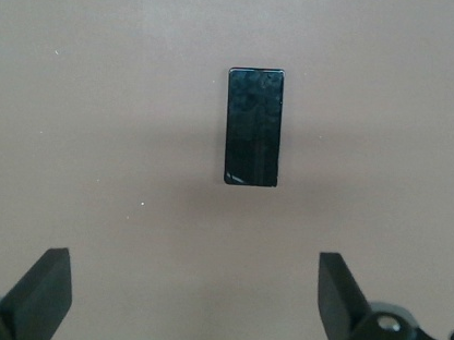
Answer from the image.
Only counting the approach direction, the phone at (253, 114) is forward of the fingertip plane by 15.7 in.
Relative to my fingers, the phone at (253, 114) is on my right.
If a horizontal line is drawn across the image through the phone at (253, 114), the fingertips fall below it.
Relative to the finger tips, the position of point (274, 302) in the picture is lower.
